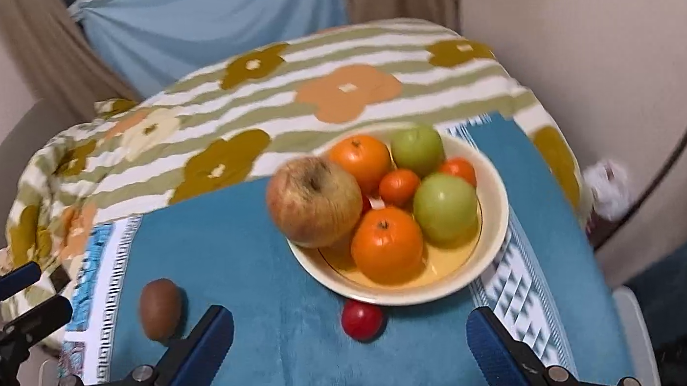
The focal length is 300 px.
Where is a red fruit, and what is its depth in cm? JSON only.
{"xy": [363, 321], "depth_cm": 21.1}
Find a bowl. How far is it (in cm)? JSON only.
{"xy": [494, 236], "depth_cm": 22.0}
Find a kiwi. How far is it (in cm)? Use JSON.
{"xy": [161, 316], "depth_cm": 23.3}
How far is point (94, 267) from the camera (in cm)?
32.2
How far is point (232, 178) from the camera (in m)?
0.64
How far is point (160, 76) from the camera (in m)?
1.23
